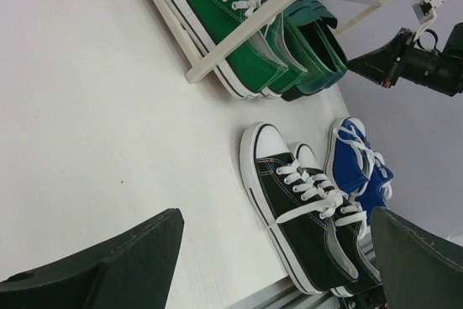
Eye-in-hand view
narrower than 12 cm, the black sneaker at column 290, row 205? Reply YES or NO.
YES
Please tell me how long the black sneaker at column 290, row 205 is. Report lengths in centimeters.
24.5 cm
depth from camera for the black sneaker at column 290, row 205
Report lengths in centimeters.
43.7 cm
